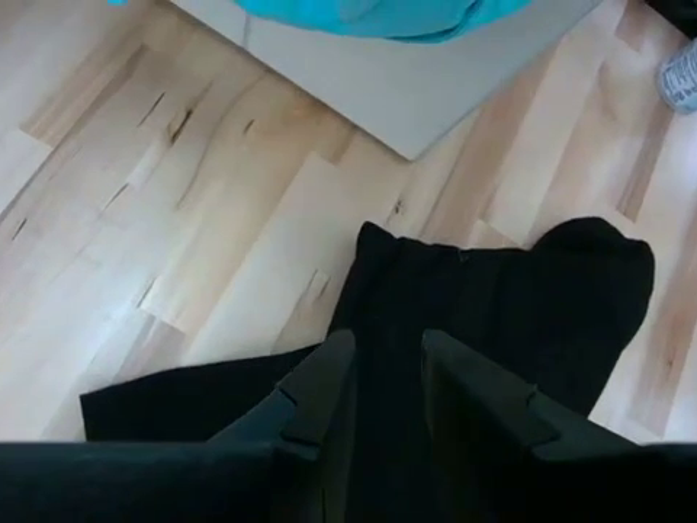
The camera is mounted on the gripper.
[request] Is the separation between pixel (694, 378) and the camera under 0.8m?
[reply] Yep
[request] Quick one: pixel (455, 480) nearer the lens than pixel (683, 193)?
[reply] Yep
[request] Looking at this photo, what's the depth of pixel (455, 98)? (Unit: metres) Digits only.
[reply] 0.274
[request] How long would a straight line from pixel (140, 150) to pixel (694, 378) be? (Unit: metres) Digits only.
[reply] 0.475
[request] Where along the depth axis is pixel (140, 150), counting from the camera? (Unit: metres) Digits only.
[reply] 0.304
[request] Compute the depth of pixel (205, 47) in camera coordinates. (Unit: metres) Digits only.
[reply] 0.329
[request] Let me know the depth of pixel (174, 55). (Unit: metres) Digits only.
[reply] 0.322
